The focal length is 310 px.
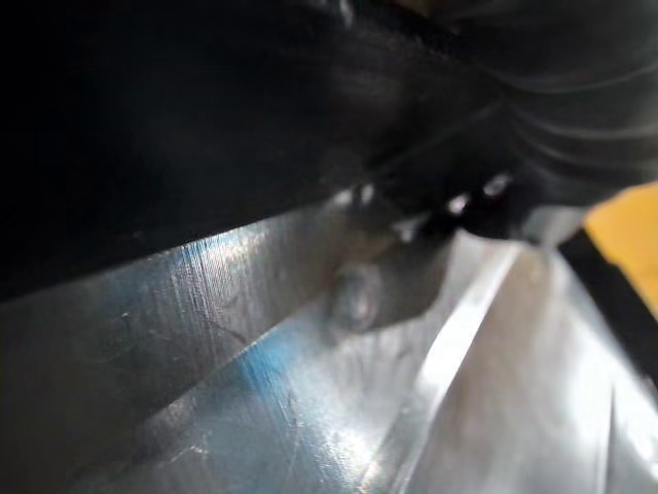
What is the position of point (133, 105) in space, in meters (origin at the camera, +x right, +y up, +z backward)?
(-0.027, 0.020, -0.041)

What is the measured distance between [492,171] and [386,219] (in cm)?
3.8

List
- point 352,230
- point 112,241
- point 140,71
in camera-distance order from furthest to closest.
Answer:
point 352,230
point 112,241
point 140,71

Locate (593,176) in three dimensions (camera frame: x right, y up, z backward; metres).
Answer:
(0.060, 0.019, -0.074)

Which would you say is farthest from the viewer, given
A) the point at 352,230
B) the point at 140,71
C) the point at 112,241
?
the point at 352,230

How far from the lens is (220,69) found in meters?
0.04

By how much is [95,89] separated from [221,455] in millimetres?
77

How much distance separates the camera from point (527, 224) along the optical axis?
4.07 inches

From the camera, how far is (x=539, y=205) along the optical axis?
0.10 m

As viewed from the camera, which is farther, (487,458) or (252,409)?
(487,458)

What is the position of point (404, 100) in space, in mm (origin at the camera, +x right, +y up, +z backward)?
(13, 31, -62)

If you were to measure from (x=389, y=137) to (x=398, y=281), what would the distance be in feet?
0.19

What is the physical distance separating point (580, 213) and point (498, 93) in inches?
1.84

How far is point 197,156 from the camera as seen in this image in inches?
2.06

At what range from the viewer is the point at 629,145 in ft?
0.20

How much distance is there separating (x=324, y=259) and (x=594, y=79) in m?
0.07

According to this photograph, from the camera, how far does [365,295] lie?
4.07 inches

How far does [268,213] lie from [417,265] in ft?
0.22

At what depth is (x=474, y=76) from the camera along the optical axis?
2.38 inches

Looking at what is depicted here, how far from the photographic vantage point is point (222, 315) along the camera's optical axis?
77mm

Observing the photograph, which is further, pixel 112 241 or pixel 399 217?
pixel 399 217

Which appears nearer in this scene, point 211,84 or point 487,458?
point 211,84

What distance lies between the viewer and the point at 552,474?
112mm
